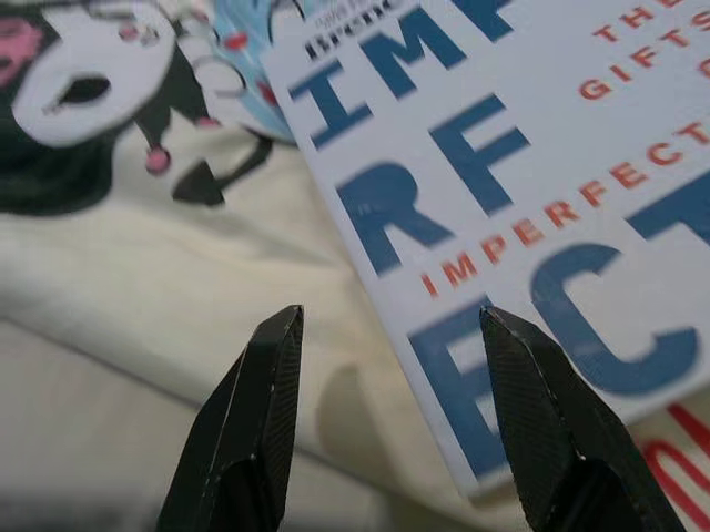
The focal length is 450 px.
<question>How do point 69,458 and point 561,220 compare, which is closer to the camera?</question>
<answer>Point 561,220</answer>
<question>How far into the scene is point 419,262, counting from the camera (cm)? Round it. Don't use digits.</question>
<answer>Thirteen centimetres</answer>
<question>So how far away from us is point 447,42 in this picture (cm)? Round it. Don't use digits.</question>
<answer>Sixteen centimetres</answer>
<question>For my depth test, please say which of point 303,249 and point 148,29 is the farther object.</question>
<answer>Point 148,29</answer>
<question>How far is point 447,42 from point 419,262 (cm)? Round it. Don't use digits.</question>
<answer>Nine centimetres</answer>
